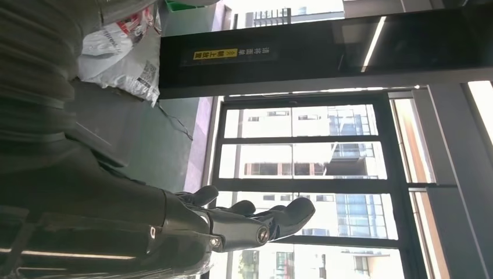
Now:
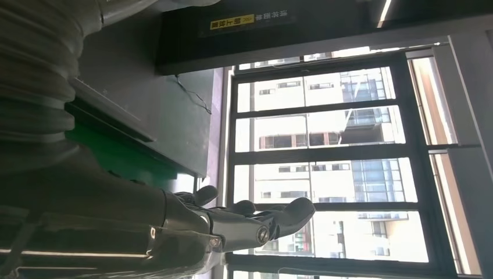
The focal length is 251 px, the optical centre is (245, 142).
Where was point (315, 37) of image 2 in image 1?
[295, 76]
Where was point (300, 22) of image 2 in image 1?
[281, 60]
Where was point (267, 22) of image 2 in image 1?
[249, 58]
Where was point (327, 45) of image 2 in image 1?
[308, 84]
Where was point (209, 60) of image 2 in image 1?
[189, 89]
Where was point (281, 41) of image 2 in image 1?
[262, 77]
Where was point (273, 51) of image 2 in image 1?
[253, 86]
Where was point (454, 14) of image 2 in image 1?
[424, 66]
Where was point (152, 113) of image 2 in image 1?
[126, 138]
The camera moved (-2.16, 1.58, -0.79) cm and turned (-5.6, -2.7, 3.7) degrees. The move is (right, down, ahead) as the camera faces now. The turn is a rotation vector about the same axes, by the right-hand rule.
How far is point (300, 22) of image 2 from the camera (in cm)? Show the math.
Same point in image 1: (281, 60)
Lens distortion: small
With the camera's turn undone = (281, 60) rotated by (5.6, 2.7, -3.7) degrees = (288, 28)
Disparity in x = 288 − 300 = -12 px
Pixels from centre = 288 − 245 = 43 px
Depth = (focal length × move right − pixels from centre × move ahead) / disparity = (251 × (-2.16) − 43 × (-0.79)) / (-12) = (-542.16 − (-33.97)) / (-12) = -508.19 / (-12) = 42.3 cm
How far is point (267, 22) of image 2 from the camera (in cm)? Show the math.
Same point in image 1: (249, 58)
Lens distortion: small
With the camera's turn undone = (249, 58) rotated by (5.6, 2.7, -3.7) degrees = (255, 29)
Disparity in x = 255 − 267 = -12 px
Pixels from centre = 255 − 245 = 10 px
Depth = (focal length × move right − pixels from centre × move ahead) / disparity = (251 × (-2.16) − 10 × (-0.79)) / (-12) = (-542.16 − (-7.9)) / (-12) = -534.26 / (-12) = 44.5 cm
